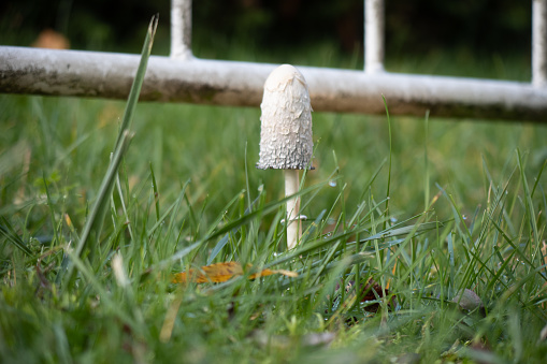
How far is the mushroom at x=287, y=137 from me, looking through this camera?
The depth is 58.2 centimetres.

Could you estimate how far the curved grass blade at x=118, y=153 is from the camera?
Approximately 49.4 centimetres.

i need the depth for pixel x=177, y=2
Approximately 75.1 centimetres.

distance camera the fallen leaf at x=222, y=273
The camera is 52.9 centimetres from the fallen leaf at x=222, y=273.

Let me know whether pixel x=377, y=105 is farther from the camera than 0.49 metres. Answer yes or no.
yes

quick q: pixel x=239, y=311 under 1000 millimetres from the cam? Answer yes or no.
yes

